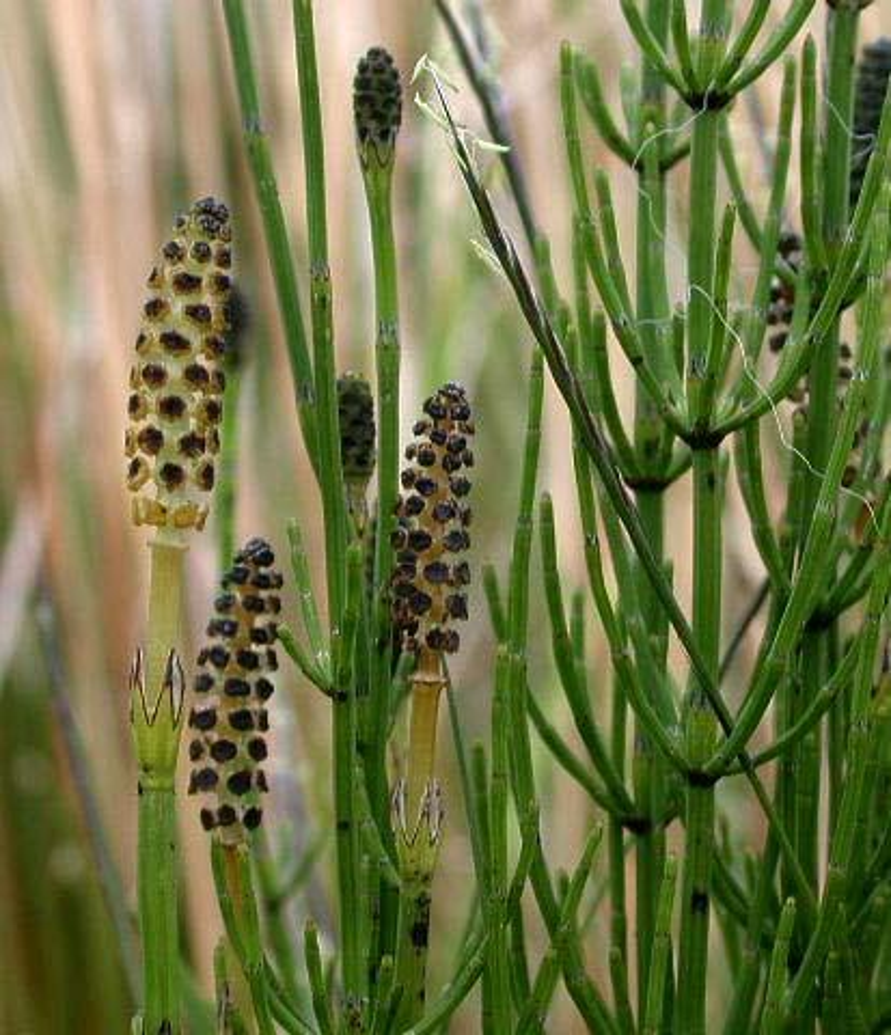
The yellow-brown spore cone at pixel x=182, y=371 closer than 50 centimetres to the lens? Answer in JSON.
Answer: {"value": true}
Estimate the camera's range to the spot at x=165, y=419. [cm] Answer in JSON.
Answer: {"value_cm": 21}
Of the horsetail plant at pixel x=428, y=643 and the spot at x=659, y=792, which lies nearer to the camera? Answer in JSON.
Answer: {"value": "horsetail plant at pixel x=428, y=643"}
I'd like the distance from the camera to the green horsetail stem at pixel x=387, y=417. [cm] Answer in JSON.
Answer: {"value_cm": 24}
